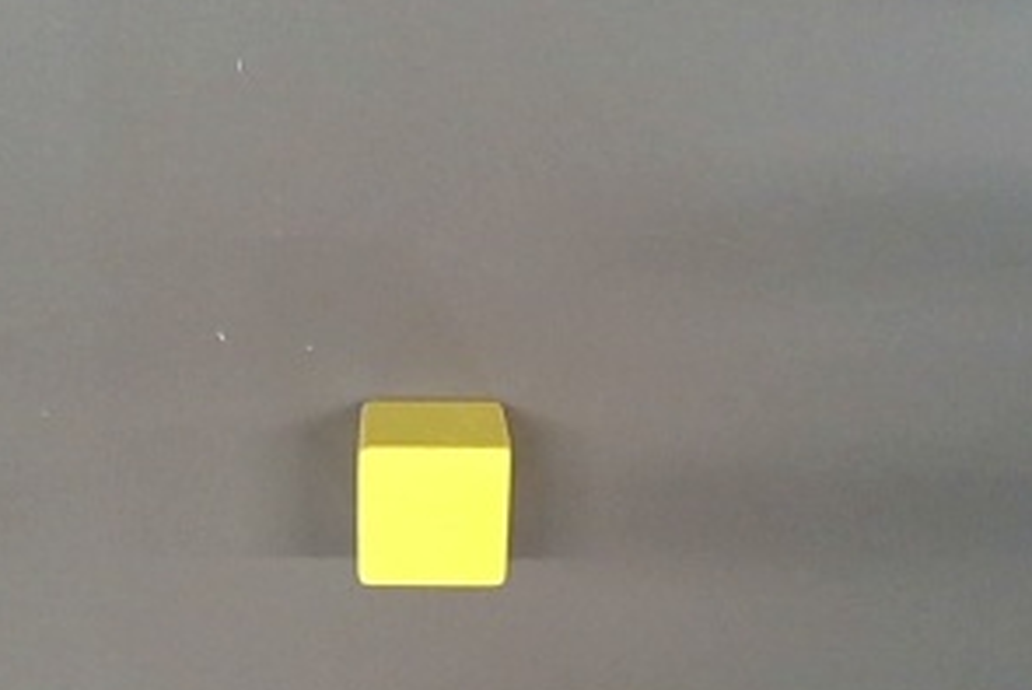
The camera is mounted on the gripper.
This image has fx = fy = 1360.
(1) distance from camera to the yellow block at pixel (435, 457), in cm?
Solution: ~43.4 cm.
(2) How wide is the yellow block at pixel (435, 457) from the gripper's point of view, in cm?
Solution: ~4.8 cm.
